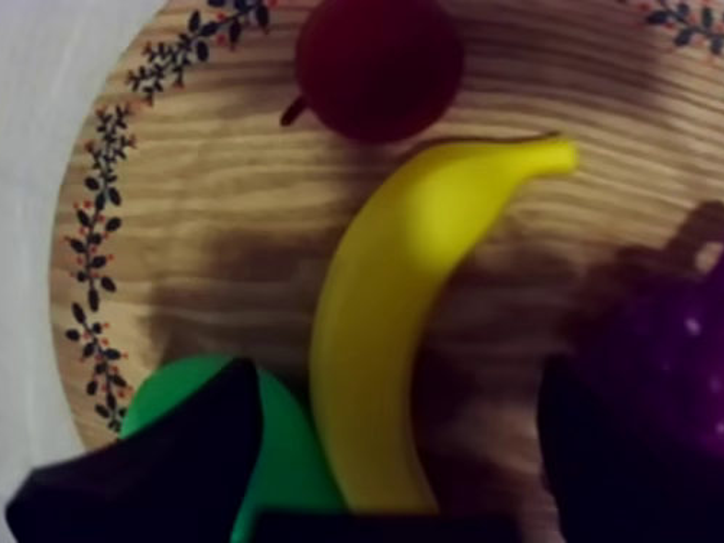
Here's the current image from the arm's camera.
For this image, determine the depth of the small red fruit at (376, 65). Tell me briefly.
About 14.0 cm.
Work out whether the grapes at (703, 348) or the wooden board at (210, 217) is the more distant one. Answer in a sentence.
The wooden board, it's more distant.
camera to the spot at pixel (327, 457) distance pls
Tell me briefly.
About 16.5 cm.
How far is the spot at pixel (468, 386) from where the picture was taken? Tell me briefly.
Depth: 18.6 cm.
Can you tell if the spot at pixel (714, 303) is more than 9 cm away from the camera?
yep
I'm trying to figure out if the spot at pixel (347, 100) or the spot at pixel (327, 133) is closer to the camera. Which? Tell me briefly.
Should be the spot at pixel (347, 100).
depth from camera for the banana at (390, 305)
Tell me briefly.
Close to 15.3 cm.
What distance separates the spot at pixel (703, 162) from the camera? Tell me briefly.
About 15.6 cm from the camera.
